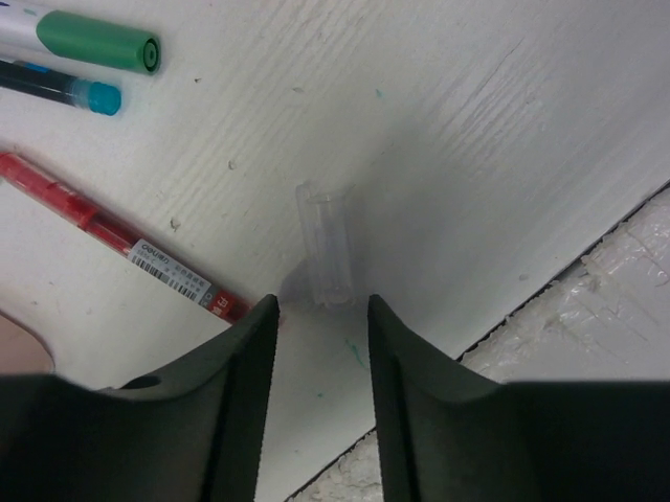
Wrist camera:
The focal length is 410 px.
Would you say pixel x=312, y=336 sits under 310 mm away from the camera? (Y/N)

Y

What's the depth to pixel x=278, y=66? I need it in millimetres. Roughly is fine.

About 122 mm

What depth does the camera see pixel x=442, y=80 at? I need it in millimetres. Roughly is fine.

About 119 mm

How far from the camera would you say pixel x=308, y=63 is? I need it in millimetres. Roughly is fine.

About 121 mm

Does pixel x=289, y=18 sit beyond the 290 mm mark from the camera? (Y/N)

N

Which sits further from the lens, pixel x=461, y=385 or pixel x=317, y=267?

Pixel x=317, y=267

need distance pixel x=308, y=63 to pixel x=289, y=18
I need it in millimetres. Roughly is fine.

About 13 mm

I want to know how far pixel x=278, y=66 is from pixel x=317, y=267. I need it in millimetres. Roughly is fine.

About 67 mm

